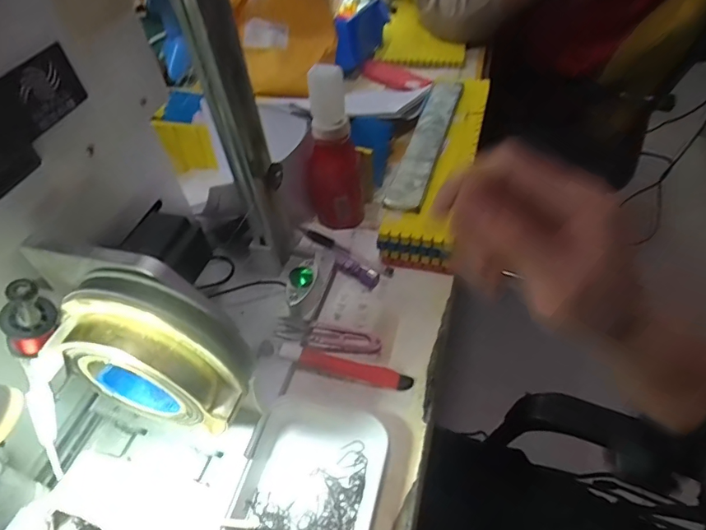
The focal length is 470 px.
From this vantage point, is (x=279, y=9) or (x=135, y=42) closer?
(x=135, y=42)

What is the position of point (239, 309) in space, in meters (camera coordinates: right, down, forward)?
(-0.115, 0.044, 0.468)

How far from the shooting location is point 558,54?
2.869ft

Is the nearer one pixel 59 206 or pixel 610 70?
pixel 59 206

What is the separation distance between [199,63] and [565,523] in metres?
0.542

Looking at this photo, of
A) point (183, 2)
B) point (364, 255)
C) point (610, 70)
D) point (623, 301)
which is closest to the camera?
point (623, 301)

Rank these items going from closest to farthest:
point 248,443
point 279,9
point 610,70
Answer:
point 248,443, point 279,9, point 610,70

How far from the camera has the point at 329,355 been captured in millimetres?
437

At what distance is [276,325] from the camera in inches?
17.74

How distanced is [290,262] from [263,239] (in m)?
0.051

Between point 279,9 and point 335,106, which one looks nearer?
point 335,106

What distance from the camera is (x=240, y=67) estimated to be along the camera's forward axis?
1.184 feet

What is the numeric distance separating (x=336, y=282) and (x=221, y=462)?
0.216 meters

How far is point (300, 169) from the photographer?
0.525 metres

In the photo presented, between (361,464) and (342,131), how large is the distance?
0.320 meters

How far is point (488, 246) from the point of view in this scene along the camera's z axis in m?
0.270

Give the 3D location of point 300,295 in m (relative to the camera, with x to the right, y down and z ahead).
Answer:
(-0.050, 0.029, 0.445)

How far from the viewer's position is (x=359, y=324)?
471 mm

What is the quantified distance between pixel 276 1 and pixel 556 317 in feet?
2.176

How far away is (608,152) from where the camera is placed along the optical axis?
1148 mm

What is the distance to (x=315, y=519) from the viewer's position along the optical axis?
1.148 ft

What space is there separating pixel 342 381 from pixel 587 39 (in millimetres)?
701

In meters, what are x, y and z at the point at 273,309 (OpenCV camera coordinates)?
(-0.078, 0.044, 0.459)
